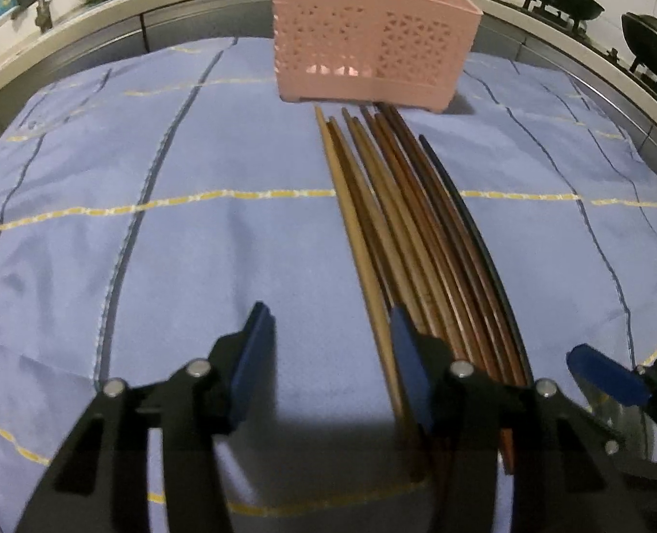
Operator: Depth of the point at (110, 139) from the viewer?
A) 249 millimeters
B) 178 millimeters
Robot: B
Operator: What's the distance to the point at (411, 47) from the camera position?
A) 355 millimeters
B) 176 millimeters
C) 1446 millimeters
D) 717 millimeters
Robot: B
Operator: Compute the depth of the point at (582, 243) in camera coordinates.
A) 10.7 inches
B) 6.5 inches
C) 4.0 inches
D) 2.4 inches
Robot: B
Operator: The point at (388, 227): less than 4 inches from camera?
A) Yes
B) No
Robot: B
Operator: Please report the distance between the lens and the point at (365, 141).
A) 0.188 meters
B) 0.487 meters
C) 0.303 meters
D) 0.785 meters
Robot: A
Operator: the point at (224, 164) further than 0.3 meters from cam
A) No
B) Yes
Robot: A
